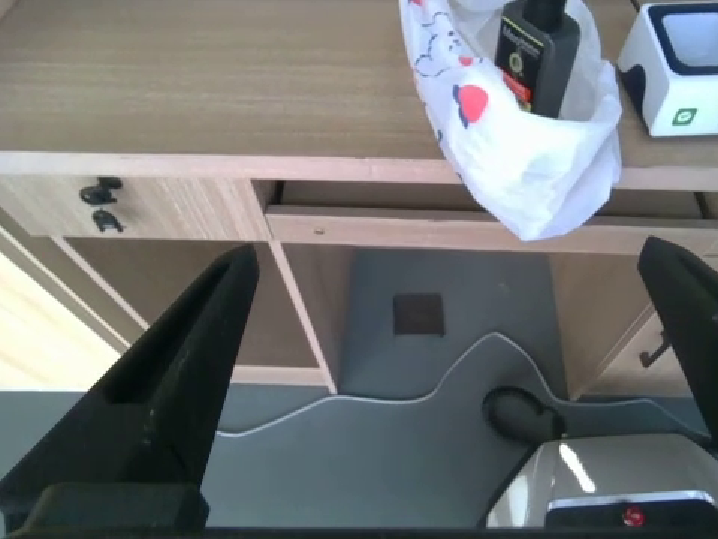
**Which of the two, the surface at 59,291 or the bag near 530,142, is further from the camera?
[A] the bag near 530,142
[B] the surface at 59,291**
B

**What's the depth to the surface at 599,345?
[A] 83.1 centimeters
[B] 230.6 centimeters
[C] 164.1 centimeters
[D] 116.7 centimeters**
A

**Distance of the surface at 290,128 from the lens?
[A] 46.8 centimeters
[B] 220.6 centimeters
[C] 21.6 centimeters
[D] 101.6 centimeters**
A

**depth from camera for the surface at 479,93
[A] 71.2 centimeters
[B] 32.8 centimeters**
B

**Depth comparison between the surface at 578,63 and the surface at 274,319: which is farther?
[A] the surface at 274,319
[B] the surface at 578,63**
A

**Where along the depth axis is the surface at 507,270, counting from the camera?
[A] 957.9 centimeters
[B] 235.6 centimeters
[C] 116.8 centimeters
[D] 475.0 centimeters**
C

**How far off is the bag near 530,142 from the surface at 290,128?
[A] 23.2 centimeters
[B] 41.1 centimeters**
A

